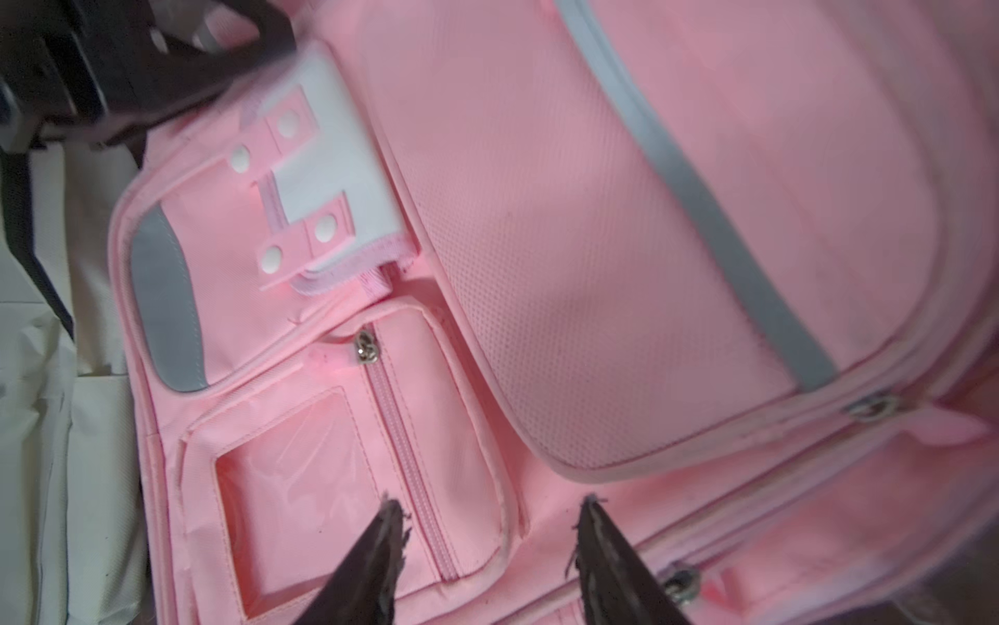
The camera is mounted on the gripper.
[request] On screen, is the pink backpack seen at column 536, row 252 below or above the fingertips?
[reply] above
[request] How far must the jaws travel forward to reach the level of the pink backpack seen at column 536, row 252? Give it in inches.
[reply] ~2.5 inches
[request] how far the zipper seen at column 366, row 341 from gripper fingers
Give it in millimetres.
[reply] ~89 millimetres
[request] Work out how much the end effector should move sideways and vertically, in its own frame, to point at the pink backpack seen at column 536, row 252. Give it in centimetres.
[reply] 1.7 centimetres to the right; 4.9 centimetres up
